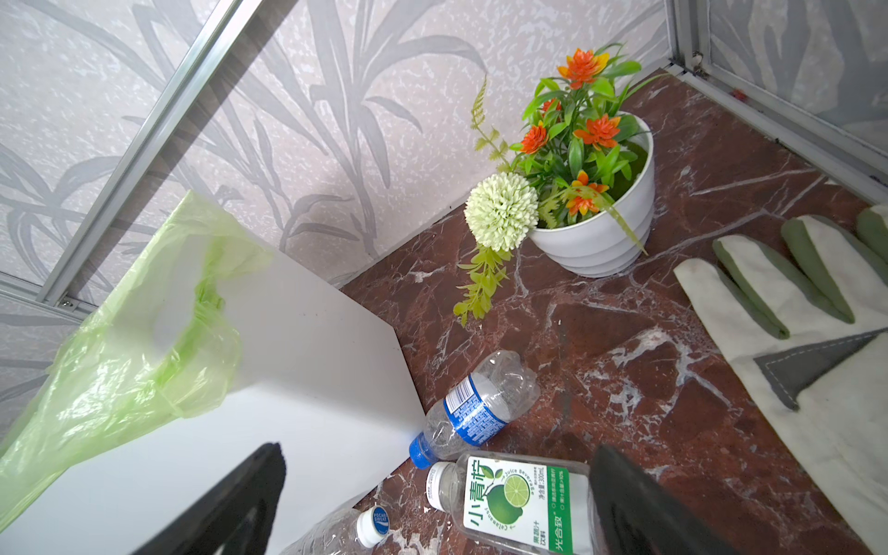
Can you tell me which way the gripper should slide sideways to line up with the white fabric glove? Right
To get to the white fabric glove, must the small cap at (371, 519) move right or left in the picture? Right
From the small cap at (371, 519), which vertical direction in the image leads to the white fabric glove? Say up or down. Up
